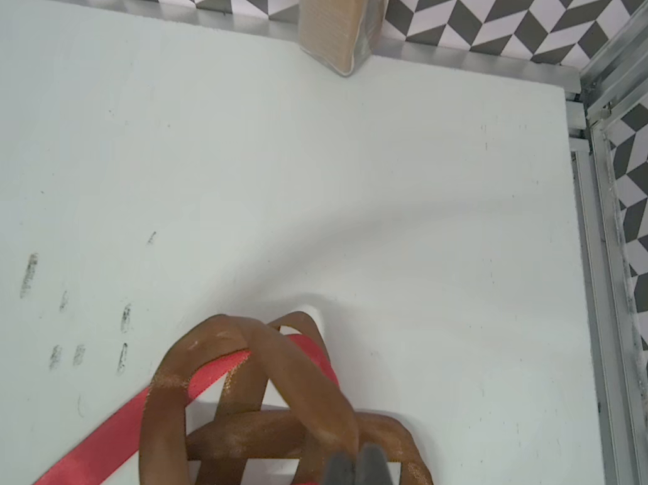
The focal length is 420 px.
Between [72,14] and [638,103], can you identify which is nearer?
[72,14]

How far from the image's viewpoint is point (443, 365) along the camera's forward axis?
256mm

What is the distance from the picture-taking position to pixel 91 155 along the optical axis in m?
0.267

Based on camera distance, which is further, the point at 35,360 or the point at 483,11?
the point at 483,11

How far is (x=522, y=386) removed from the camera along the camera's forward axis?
0.261m

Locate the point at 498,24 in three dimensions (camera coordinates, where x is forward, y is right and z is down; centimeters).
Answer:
(32.8, 13.8, -16.1)

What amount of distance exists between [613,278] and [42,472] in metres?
0.386

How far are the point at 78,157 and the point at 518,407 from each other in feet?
1.007

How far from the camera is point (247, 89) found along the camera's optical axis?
300mm

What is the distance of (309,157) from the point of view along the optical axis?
0.287m

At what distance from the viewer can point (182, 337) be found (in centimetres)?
23.3

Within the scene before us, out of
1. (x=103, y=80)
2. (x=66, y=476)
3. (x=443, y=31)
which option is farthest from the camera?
(x=443, y=31)

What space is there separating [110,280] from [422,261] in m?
0.190

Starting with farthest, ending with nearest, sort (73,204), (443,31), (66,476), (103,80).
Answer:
1. (443,31)
2. (103,80)
3. (73,204)
4. (66,476)

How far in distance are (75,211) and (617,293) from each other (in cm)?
38.2

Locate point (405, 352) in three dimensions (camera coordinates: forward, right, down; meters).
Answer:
(0.255, 0.049, 0.061)

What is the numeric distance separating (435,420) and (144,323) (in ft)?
0.572

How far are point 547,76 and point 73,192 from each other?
1.223ft

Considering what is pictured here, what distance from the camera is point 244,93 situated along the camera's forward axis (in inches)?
11.76

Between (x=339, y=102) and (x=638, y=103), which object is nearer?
(x=339, y=102)

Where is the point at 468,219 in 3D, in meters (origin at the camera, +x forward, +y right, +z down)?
(0.289, 0.099, -0.015)

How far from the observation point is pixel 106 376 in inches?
9.08

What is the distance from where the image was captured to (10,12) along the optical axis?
0.992ft
